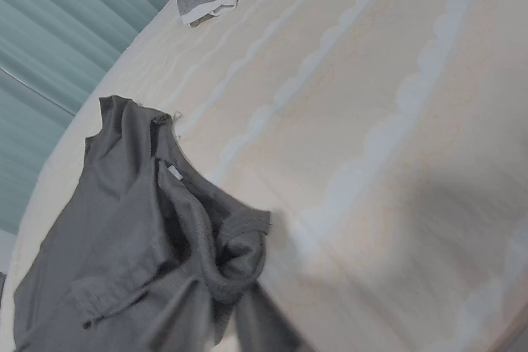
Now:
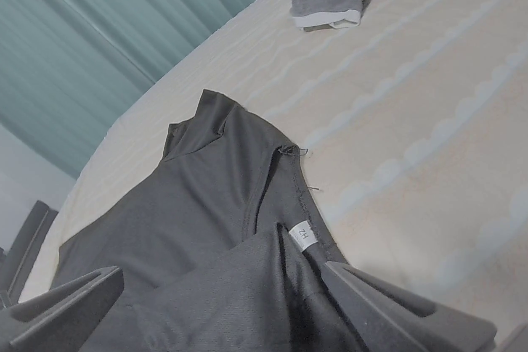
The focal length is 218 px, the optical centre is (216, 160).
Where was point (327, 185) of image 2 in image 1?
[209, 151]
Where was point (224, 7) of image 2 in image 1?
[130, 25]
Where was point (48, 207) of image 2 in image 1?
[0, 272]
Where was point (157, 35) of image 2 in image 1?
[69, 66]
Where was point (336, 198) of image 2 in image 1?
[217, 159]
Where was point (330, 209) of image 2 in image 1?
[213, 172]
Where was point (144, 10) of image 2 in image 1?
[51, 43]
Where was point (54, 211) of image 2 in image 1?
[6, 273]
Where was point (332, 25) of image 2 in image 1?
[213, 13]
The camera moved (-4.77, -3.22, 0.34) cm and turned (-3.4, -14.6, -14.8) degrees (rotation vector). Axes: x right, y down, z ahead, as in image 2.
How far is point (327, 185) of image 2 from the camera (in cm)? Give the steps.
In image 1: (209, 151)
Lens distortion: too large to triangulate
Depth ≈ 16.0 cm
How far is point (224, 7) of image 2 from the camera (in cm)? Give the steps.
In image 1: (130, 25)
Lens distortion: too large to triangulate
Depth ≈ 132.1 cm
